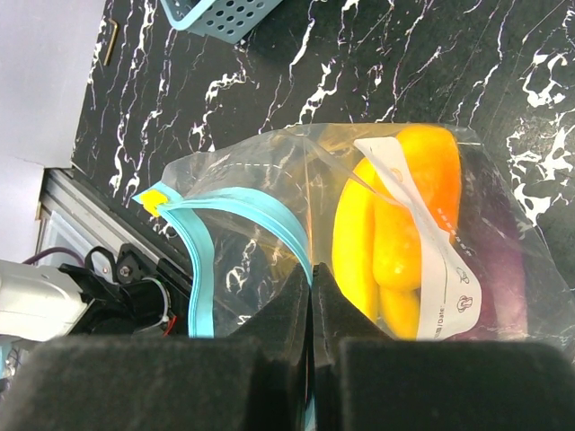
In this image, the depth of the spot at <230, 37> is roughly 42.9 centimetres.
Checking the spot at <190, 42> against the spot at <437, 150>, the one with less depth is the spot at <437, 150>.
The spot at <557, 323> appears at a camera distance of 28.6 centimetres.
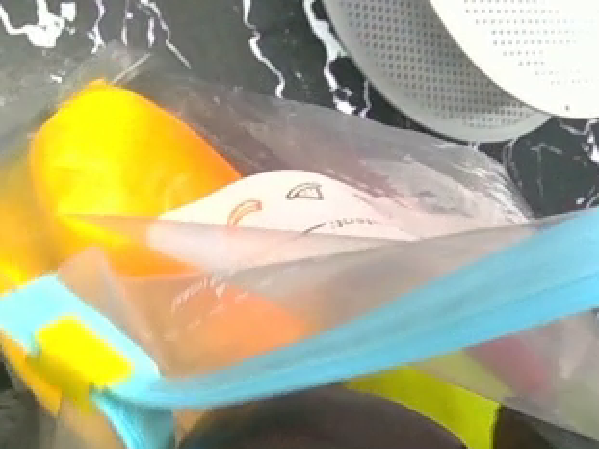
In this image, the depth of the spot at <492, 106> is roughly 41.8 centimetres.
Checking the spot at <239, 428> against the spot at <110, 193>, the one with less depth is the spot at <239, 428>.
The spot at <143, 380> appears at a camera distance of 13.9 centimetres.
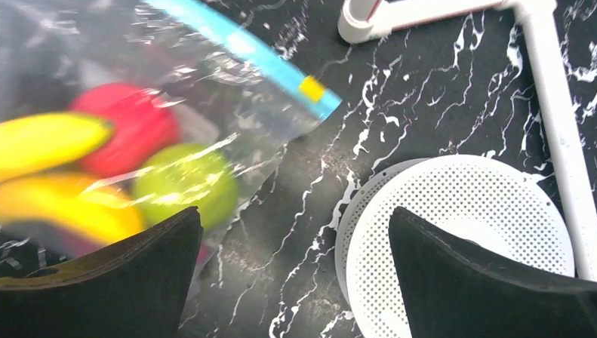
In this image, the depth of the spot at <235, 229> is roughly 33.5 centimetres.
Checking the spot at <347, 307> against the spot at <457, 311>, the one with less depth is the spot at <457, 311>.
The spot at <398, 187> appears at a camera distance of 27.5 centimetres.
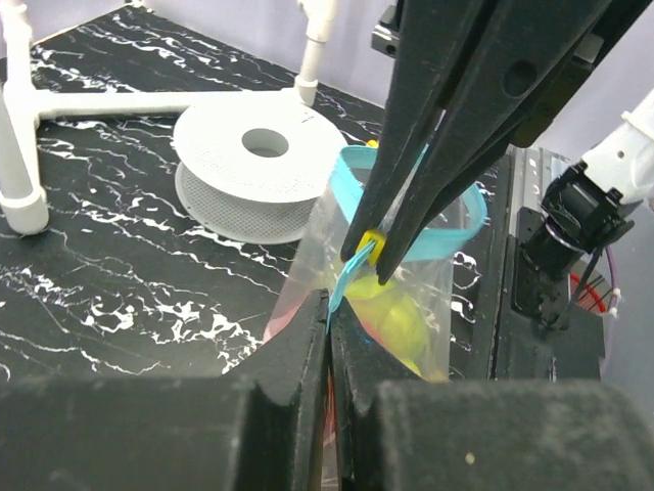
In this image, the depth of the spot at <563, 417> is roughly 3.1 centimetres.
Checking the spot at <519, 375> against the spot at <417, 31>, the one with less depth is the spot at <417, 31>.
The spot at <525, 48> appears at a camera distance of 11.2 centimetres.
